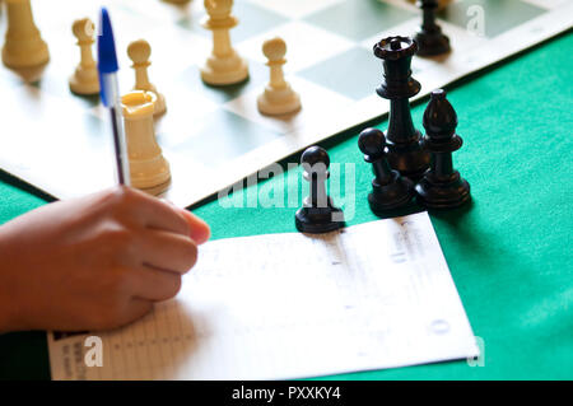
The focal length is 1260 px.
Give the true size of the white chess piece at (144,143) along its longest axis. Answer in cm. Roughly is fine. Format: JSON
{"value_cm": 7}
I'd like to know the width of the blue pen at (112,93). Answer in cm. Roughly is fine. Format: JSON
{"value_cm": 1}
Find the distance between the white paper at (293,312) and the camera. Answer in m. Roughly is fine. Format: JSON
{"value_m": 0.67}
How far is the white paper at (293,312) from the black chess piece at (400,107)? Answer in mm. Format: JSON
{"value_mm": 171}
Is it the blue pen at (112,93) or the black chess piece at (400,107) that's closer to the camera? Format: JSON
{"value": "blue pen"}
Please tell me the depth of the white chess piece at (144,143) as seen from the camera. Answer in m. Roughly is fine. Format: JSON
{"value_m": 0.80}
